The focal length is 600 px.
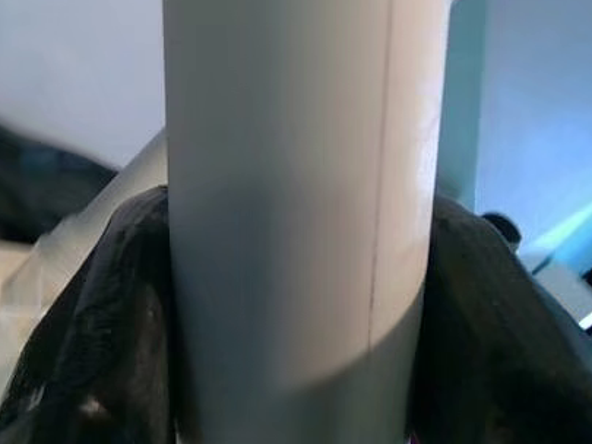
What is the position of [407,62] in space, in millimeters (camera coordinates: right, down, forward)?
(12, -17, 63)

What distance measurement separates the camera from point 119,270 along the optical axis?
0.223 ft

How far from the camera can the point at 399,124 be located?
0.064m

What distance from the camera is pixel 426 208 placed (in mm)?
70

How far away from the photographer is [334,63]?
2.37 inches

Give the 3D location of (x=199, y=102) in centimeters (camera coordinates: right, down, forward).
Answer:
(-1.1, -1.3, 6.4)

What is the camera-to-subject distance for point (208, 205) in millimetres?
66

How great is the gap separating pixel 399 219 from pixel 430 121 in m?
0.012

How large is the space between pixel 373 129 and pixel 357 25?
1.1 centimetres

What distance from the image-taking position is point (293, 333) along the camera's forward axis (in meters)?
0.066

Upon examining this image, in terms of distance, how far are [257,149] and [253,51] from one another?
0.033 feet

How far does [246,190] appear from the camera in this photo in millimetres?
63

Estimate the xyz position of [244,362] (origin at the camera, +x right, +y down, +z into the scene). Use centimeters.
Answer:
(-0.6, 1.6, 6.9)

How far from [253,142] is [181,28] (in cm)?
1.6

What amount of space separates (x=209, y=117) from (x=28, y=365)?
0.106 ft

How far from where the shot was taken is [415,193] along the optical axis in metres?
0.068

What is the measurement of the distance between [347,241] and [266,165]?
0.039 feet

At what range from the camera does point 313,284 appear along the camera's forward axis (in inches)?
2.54
